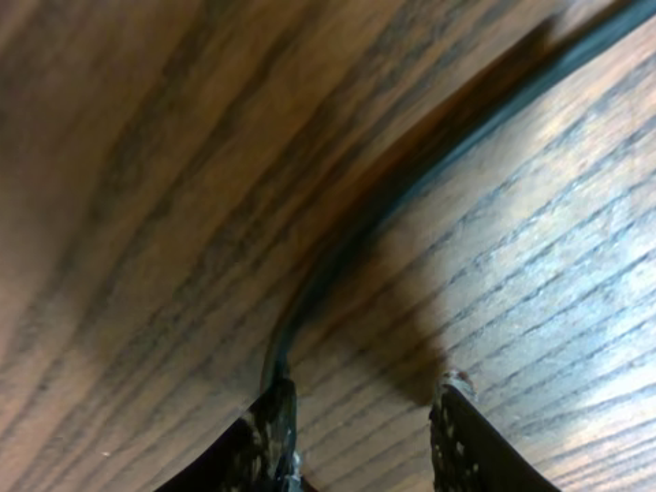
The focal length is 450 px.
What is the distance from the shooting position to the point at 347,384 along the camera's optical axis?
0.324 ft

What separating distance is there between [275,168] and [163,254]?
2.9 cm

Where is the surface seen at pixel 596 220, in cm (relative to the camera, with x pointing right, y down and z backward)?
(4.7, -0.4, -7.3)

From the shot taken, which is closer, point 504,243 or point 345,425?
point 504,243

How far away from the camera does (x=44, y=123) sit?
76 millimetres

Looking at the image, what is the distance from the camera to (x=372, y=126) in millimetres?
70

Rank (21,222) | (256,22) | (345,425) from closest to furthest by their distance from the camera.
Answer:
(256,22), (21,222), (345,425)

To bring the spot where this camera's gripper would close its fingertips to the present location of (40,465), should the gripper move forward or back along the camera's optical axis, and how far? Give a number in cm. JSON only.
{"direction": "forward", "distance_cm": 2.9}

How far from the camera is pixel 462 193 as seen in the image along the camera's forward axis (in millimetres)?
73

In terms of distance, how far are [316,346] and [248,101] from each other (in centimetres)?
5.0

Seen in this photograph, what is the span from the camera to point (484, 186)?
0.07 metres

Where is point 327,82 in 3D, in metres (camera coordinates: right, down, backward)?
(0.000, -0.025, -0.067)

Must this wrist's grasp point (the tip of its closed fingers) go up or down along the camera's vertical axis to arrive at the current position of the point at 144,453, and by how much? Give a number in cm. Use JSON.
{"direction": "down", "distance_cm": 1.9}

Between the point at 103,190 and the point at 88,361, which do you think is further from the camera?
the point at 88,361

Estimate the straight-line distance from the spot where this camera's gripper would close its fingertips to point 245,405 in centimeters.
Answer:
2.9

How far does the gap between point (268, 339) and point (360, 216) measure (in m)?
0.04

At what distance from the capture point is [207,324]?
0.09 m

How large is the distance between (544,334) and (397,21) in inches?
2.57

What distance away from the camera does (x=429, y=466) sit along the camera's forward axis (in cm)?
11.1

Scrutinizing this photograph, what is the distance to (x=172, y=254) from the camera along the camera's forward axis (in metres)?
0.09

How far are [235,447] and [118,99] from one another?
0.06 metres

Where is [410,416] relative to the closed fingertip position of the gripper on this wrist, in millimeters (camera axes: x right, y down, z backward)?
(11, 6, -7)

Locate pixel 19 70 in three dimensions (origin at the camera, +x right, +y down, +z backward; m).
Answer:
(-0.046, -0.027, -0.072)

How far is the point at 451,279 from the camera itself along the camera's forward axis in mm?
82

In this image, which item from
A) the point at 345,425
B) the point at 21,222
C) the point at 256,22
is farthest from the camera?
the point at 345,425

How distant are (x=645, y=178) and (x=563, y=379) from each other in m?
0.05
